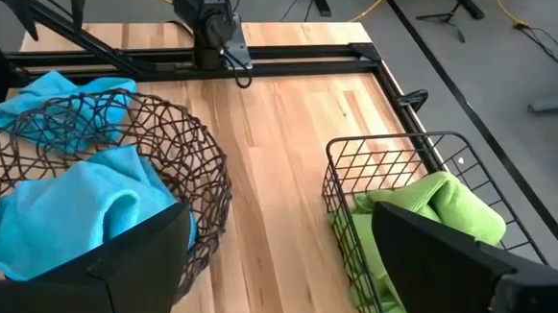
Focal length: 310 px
With 0.1 m more along my pointing direction, would I still be short of the green towel at (437,196)? Return a boolean. Answer: True
Left or right of the claw is the blue towel at (63,213)? Answer: Left
how far ahead of the gripper tips is the blue towel at (63,213) along its axis Answer: 0.167 m
In which direction and by how much should the end effector translate sideways to align with the green towel at (437,196)? Answer: Right by 0.179 m
